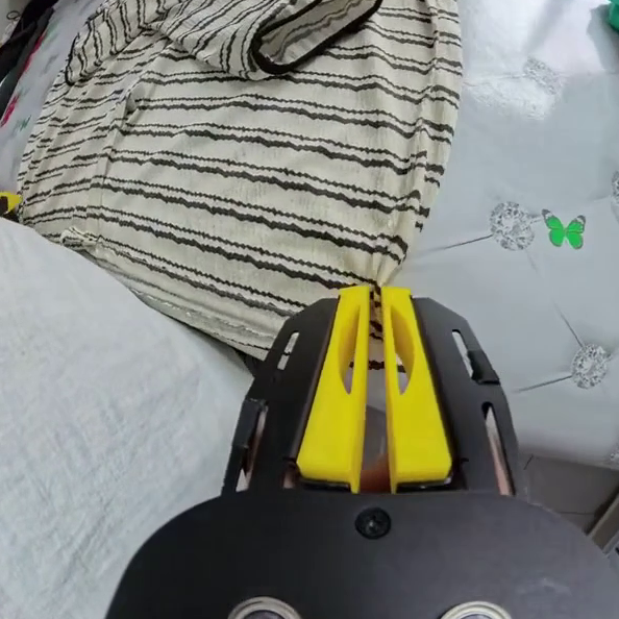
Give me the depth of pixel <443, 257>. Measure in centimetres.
15.7
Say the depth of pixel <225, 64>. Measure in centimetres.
17.7
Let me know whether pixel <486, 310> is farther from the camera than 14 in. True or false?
false
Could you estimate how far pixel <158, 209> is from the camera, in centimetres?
20.1
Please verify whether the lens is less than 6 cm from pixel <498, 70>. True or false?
false
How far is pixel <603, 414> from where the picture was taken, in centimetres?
13.3
